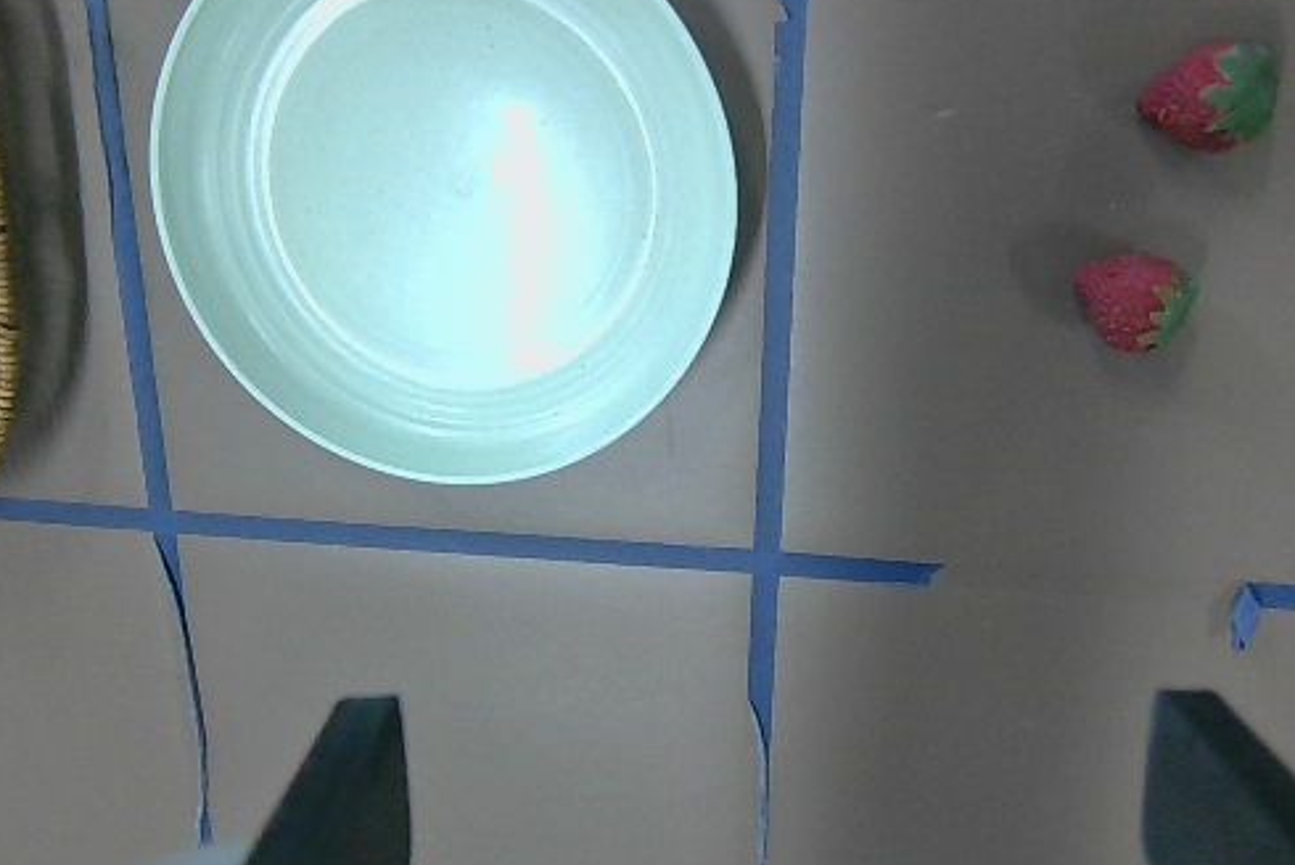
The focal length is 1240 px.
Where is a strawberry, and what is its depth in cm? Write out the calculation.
Position in the image: (1211, 101)
Edges: (1140, 96), (1275, 96)
Size in pixels = 1275 - 1140 = 135 px
Actual size ≈ 3.8 cm
Distance from the camera = focal length × actual size / size in pixels = 1240 × 3.8 / 135 = 34.9 cm
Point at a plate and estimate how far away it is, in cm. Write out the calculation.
Position in the image: (442, 160)
Edges: (151, 179), (733, 179)
Size in pixels = 733 - 151 = 582 px
Actual size ≈ 19.5 cm
Distance from the camera = focal length × actual size / size in pixels = 1240 × 19.5 / 582 = 41.5 cm
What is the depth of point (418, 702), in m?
0.49
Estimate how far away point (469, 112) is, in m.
0.41
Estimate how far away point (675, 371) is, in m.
0.41
